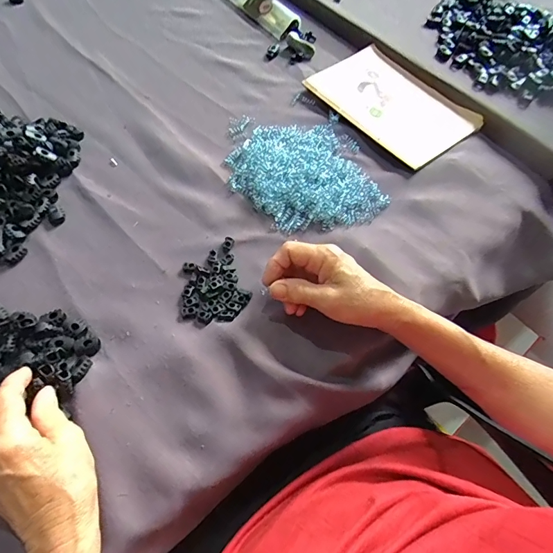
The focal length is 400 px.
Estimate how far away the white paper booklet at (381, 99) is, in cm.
54.2
